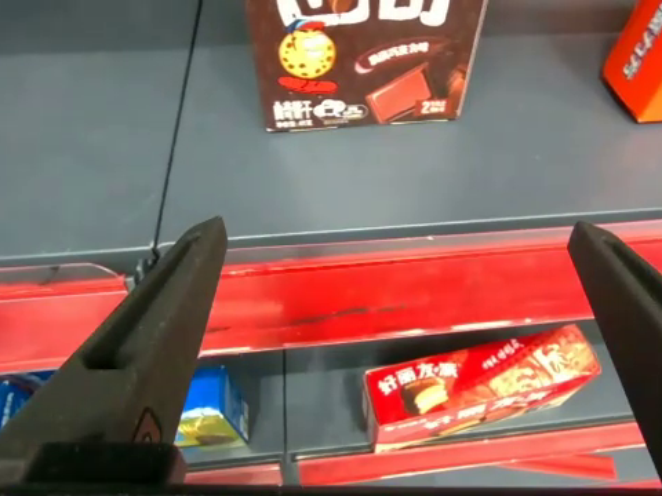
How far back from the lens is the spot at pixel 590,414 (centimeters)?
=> 52.5 centimeters
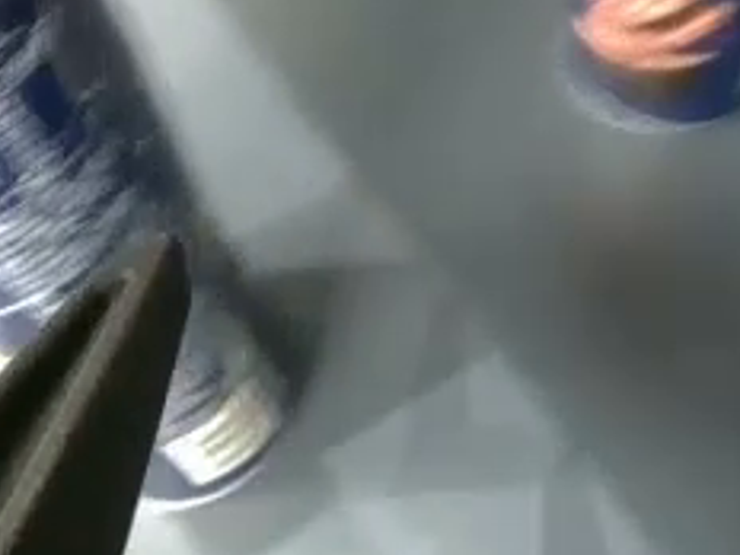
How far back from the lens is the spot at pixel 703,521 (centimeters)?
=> 27.7 centimeters
